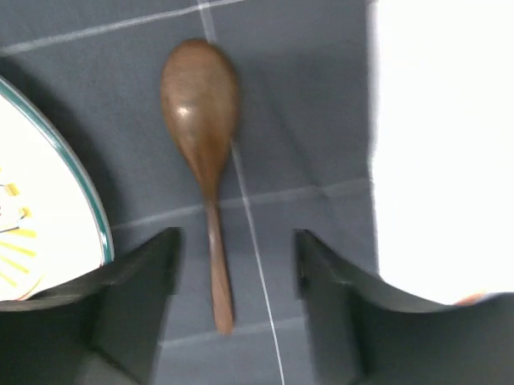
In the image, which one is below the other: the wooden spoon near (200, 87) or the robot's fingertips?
In the image, the robot's fingertips are below the wooden spoon near (200, 87).
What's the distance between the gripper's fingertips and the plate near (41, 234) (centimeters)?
approx 10.5 cm
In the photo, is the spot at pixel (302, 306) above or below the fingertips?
In the photo, the spot at pixel (302, 306) is below the fingertips.
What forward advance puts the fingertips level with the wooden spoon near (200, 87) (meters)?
Something like 0.041 m.
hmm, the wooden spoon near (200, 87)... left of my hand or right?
Looks like left.
